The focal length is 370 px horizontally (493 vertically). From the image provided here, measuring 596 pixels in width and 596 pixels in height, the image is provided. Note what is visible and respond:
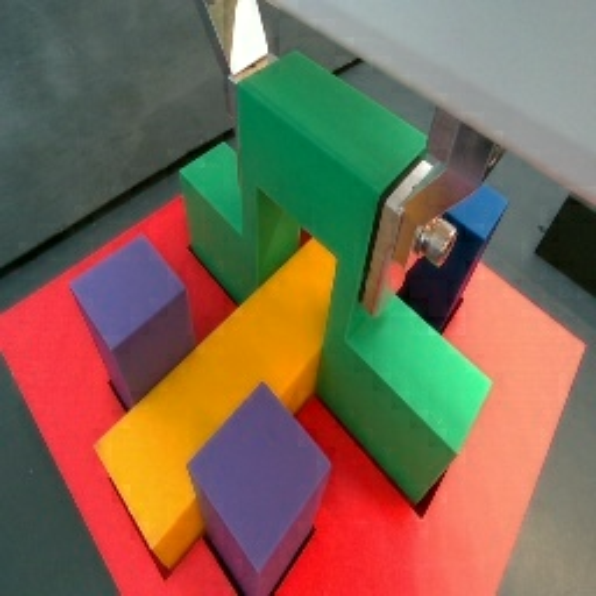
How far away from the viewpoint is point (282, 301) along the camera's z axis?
0.553 feet

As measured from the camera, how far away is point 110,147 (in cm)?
30.1

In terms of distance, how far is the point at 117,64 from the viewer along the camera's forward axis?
30.2 centimetres

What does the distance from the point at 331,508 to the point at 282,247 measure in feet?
0.303

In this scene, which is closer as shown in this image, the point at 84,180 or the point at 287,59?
the point at 287,59

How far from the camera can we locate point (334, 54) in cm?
45.0

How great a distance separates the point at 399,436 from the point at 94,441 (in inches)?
5.11

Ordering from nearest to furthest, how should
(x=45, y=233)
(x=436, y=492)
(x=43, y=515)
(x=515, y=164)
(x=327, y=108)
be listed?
(x=327, y=108) → (x=436, y=492) → (x=43, y=515) → (x=45, y=233) → (x=515, y=164)

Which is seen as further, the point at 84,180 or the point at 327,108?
the point at 84,180

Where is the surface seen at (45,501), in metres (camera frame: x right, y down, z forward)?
(-0.131, 0.081, 0.193)

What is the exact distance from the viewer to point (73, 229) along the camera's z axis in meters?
0.294

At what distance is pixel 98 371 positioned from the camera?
0.174m

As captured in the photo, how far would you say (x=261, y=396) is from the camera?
114mm

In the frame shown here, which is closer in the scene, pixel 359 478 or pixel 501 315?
pixel 359 478

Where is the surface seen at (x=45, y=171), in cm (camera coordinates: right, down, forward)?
(-18.7, -7.4, 27.5)

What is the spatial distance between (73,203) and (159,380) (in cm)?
20.0

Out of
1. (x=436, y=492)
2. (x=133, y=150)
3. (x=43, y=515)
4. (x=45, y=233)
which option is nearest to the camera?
(x=436, y=492)

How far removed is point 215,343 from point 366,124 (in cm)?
8.8

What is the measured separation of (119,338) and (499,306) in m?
0.205

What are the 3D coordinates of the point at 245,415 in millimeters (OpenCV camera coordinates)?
(-14, 26, 111)

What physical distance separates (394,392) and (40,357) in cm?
16.5

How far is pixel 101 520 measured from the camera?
0.469ft

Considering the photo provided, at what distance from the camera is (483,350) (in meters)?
0.199
